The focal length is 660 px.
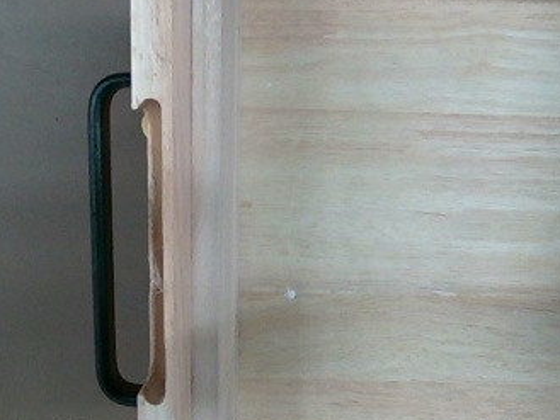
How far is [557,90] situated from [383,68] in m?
0.096

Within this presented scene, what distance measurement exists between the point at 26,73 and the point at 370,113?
0.353 m

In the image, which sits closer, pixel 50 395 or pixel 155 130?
pixel 155 130

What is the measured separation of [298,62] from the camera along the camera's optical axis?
1.167 feet

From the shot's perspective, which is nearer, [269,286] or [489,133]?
[489,133]

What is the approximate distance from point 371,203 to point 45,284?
36.9 cm

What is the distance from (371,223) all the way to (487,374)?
0.116 meters

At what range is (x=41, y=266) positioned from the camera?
0.614m

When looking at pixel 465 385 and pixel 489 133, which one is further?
pixel 465 385

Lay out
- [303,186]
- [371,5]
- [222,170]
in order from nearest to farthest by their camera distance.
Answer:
[222,170] → [371,5] → [303,186]

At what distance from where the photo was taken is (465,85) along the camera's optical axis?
1.157ft

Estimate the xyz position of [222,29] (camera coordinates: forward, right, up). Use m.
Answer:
(0.302, -0.026, 0.082)

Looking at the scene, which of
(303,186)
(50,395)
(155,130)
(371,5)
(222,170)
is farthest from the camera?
(50,395)

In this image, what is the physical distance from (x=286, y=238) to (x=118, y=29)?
293mm

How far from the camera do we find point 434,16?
0.346 metres

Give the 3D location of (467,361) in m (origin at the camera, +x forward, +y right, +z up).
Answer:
(0.385, 0.111, -0.089)

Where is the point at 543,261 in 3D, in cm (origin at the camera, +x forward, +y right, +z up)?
(36.9, 15.2, -2.9)

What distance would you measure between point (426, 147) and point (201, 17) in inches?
5.70

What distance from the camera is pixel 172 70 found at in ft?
0.870

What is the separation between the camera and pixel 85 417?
25.19 inches

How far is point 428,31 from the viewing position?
1.142ft

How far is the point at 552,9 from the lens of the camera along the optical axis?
340 millimetres

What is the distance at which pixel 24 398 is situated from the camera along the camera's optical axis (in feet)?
2.100
